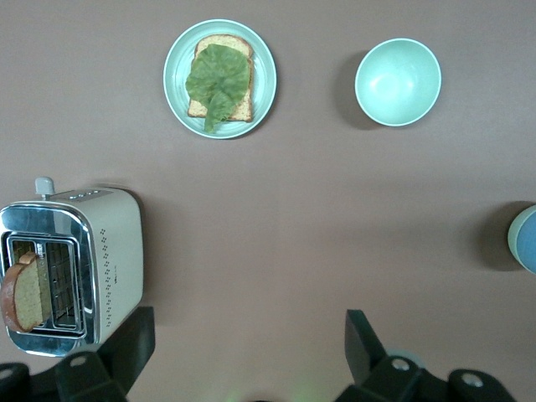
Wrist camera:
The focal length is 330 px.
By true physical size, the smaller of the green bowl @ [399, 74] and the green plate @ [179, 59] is the green bowl.
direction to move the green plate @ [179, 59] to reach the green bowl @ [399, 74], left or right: right
